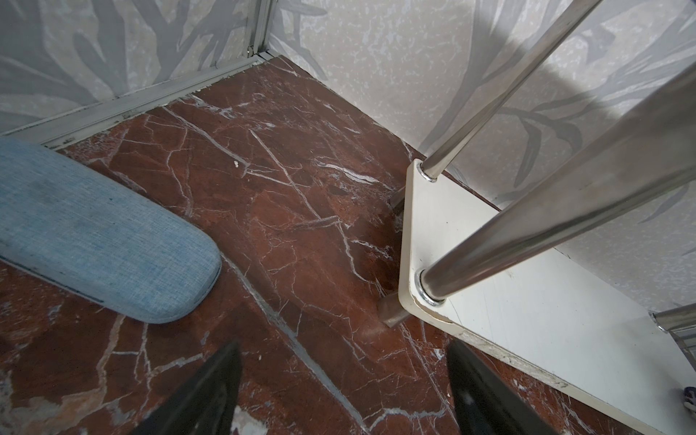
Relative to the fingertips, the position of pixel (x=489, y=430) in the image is lower.
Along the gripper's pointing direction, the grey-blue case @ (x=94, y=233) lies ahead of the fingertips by 2.5 inches.
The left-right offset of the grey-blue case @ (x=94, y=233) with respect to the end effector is 5.7 inches left.
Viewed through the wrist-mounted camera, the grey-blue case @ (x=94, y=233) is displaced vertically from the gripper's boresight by 0.6 inches up.
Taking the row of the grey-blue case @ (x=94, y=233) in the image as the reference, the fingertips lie below it.
